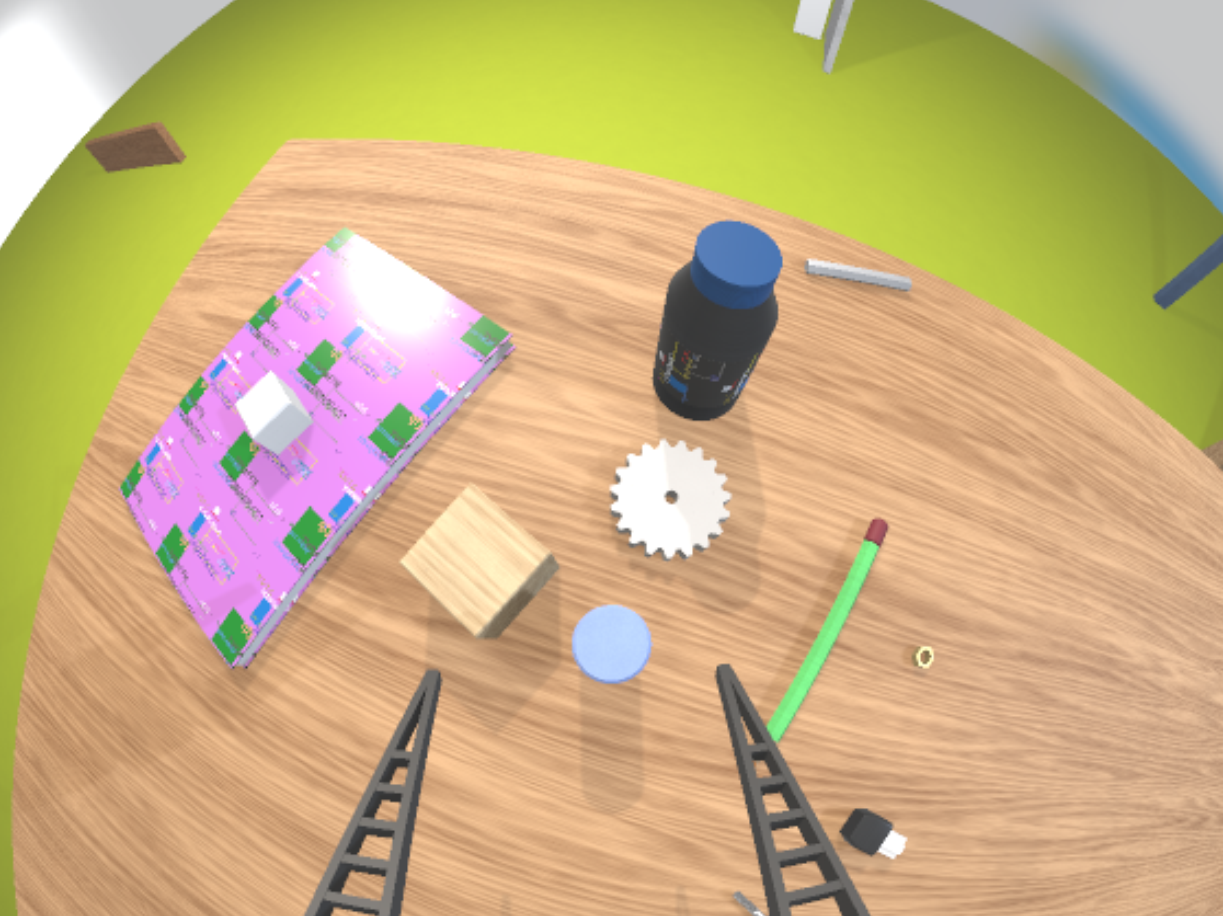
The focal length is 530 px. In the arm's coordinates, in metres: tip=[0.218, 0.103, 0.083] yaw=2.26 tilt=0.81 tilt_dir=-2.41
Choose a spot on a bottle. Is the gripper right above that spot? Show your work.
Bottle: at (717, 321)
Spot straight below the gripper: (583, 667)
Gap right in the image ~ 0.049 m
Gap up in the image ~ 0.113 m
Image right, in the arm's axes = (cos(yaw), sin(yaw)) = (cos(2.26), sin(2.26)) = (-0.636, 0.772)
Image up, in the arm's axes = (-sin(yaw), cos(yaw)) = (-0.772, -0.636)
Move = gap right * image right + gap up * image up = 0.049 * (-0.636, 0.772) + 0.113 * (-0.772, -0.636) = (-0.118, -0.034) m
Goal = tip + move = (0.218, 0.103) + (-0.118, -0.034) = (0.100, 0.069) m
Length of the move = sqrt((-0.118)**2 + (-0.034)**2) = 0.123 m
Lined up (within 0.02 m)? 0.123 >= 0.02, so no
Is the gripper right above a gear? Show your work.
Gear: at (678, 485)
Spot straight below the gripper: (583, 667)
Gap right in the image ~ 0.039 m
Gap up in the image ~ 0.073 m
Image right, in the arm's axes = (cos(yaw), sin(yaw)) = (cos(2.26), sin(2.26)) = (-0.636, 0.772)
Image up, in the arm's axes = (-sin(yaw), cos(yaw)) = (-0.772, -0.636)
Move = gap right * image right + gap up * image up = 0.039 * (-0.636, 0.772) + 0.073 * (-0.772, -0.636) = (-0.081, -0.016) m
Goal = tip + move = (0.218, 0.103) + (-0.081, -0.016) = (0.137, 0.087) m
Length of the move = sqrt((-0.081)**2 + (-0.016)**2) = 0.083 m
Lined up (within 0.02 m)? 0.083 >= 0.02, so no
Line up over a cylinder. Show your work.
Cylinder: at (612, 645)
Spot straight below the gripper: (583, 667)
Gap right in the image ~ 0.009 m
Gap up in the image ~ 0.007 m
Image right, in the arm's axes = (cos(yaw), sin(yaw)) = (cos(2.26), sin(2.26)) = (-0.636, 0.772)
Image up, in the arm's axes = (-sin(yaw), cos(yaw)) = (-0.772, -0.636)
Move = gap right * image right + gap up * image up = 0.009 * (-0.636, 0.772) + 0.007 * (-0.772, -0.636) = (-0.011, 0.002) m
Goal = tip + move = (0.218, 0.103) + (-0.011, 0.002) = (0.207, 0.105) m
Length of the move = sqrt((-0.011)**2 + 0.002**2) = 0.011 m
Lined up to begin with (within 0.02 m)? 0.011 < 0.02, so yes
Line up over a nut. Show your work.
Nut: at (928, 656)
Spot straight below the gripper: (583, 667)
Gap right in the image ~ 0.161 m
Gap up in the image ~ -0.012 m, after correcting for the viewing angle (in raw pixels, the point is above the landing spot)
Image right, in the arm's axes = (cos(yaw), sin(yaw)) = (cos(2.26), sin(2.26)) = (-0.636, 0.772)
Image up, in the arm's axes = (-sin(yaw), cos(yaw)) = (-0.772, -0.636)
Move = gap right * image right + gap up * image up = 0.161 * (-0.636, 0.772) + (-0.012) * (-0.772, -0.636) = (-0.093, 0.132) m
Goal = tip + move = (0.218, 0.103) + (-0.093, 0.132) = (0.125, 0.235) m
Length of the move = sqrt((-0.093)**2 + 0.132**2) = 0.161 m
Lined up to begin with (within 0.02 m)? 0.161 >= 0.02, so no
